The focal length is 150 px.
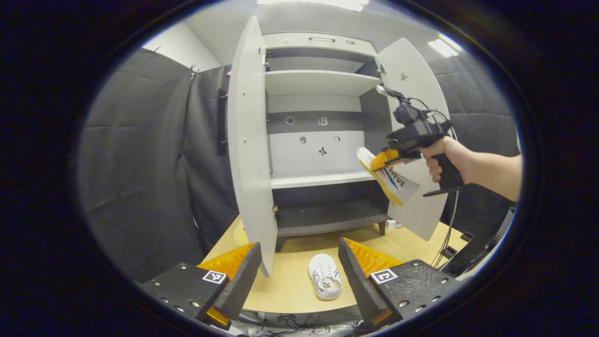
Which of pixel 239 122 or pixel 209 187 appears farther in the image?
pixel 209 187

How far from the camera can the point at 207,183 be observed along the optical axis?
30.03 inches

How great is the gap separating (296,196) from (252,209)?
1.744 feet

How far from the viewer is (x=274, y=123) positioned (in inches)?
26.29

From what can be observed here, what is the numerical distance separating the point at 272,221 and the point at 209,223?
646 millimetres

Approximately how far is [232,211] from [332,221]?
0.586 meters

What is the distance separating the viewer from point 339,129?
700mm

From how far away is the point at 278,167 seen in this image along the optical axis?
0.699m

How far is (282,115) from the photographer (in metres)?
0.666

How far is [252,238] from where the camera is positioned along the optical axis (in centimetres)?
24.0

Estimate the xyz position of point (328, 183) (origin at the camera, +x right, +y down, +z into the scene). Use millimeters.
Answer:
(91, 48, 459)

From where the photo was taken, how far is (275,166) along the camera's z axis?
698mm

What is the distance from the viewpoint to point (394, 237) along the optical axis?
1.702 ft

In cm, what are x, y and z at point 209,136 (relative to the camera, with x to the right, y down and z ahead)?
(-52.1, -21.9, 73.9)

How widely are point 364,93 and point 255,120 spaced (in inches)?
23.41

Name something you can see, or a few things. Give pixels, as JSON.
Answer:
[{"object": "counter", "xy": [290, 285]}]

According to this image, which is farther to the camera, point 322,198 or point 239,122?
point 322,198

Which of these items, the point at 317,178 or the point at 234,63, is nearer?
the point at 234,63
